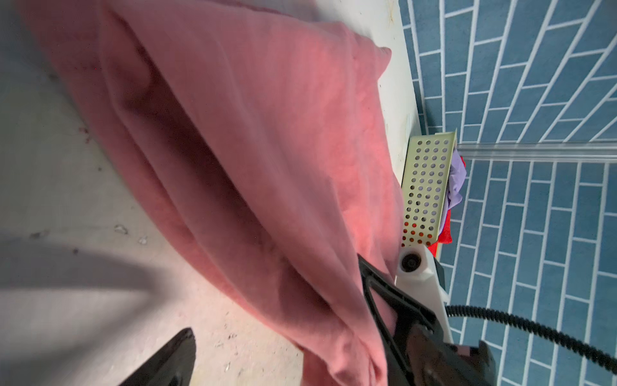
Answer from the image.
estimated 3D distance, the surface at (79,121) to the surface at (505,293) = 799 mm
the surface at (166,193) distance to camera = 90 mm
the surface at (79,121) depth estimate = 74 mm
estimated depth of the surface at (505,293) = 550 mm
